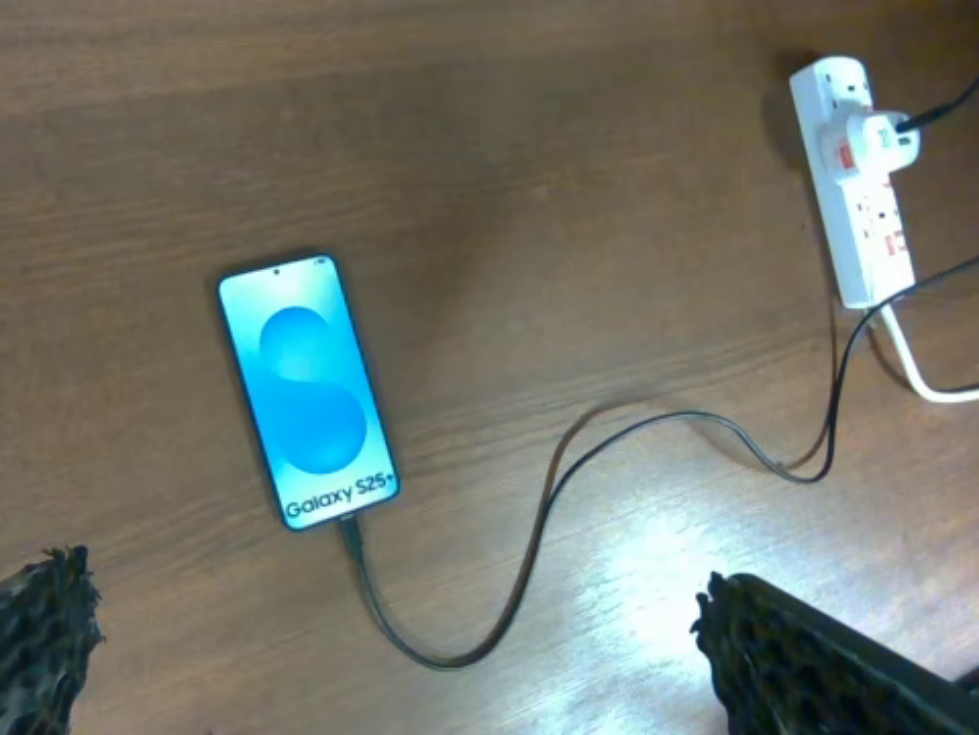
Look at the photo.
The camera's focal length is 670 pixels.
Query: If I put my fingers on the left side of the phone, from the camera's view, are they between the phone and the socket?
Result: no
Query: Scanning the photo from the right edge inward, does the socket show up later than the phone?
Result: no
Query: Rejecting the object shown lower in the frame, which of the socket or the phone would be chosen?
Result: the socket
